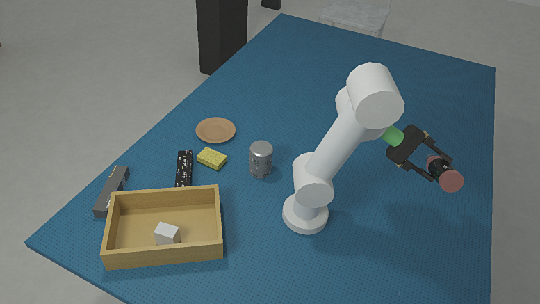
**Question:** distance camera the box near (184, 168)
Give it in centimetres.
**Answer:** 119.0 centimetres

**Question:** How far is the can near (260, 158) from where the picture was taken, in centimetres?
**Answer:** 116.4 centimetres

**Question:** How far away does the sponge near (212, 158) sit from the point where this was shot, in centimetres?
**Answer:** 123.7 centimetres

